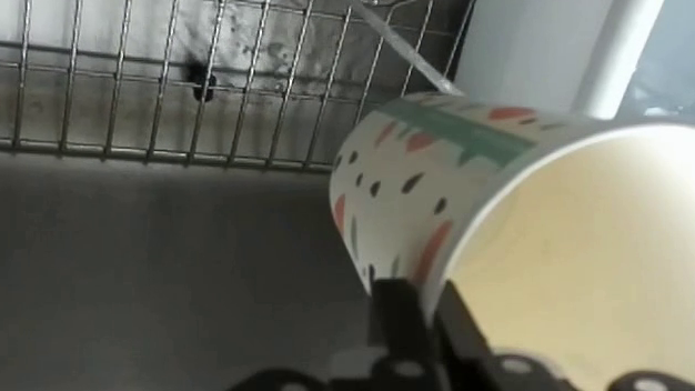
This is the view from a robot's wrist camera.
[INFO] more remote of the spot at pixel 235,211 and the spot at pixel 674,269: The spot at pixel 235,211
[INFO] measured depth of the held cup at 408,172: 19.5 cm
[INFO] more distant: the spot at pixel 511,100 or the spot at pixel 141,378: The spot at pixel 511,100
